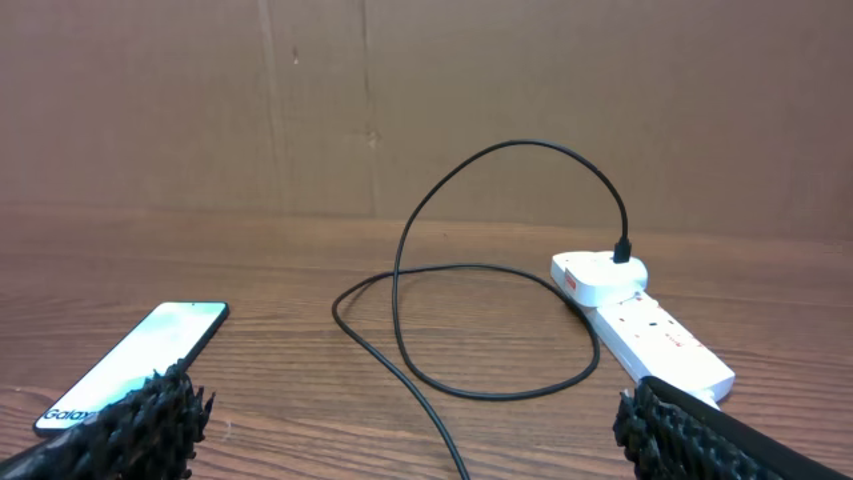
Need the left-right offset of the phone wrt the fingertips. In cm, please. left 23
How far should I advance the hand so its fingertips are level with the phone in cm? 24
